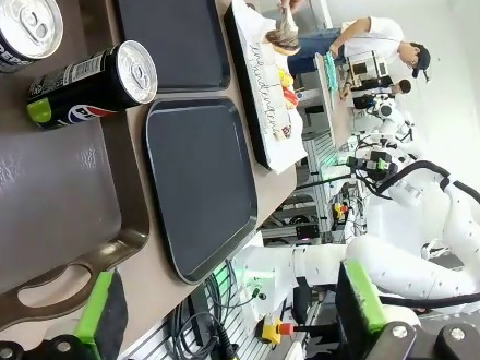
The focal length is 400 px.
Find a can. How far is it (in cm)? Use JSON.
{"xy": [118, 80], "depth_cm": 28.2}
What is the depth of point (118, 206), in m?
0.43
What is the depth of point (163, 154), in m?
0.54
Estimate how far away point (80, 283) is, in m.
0.35
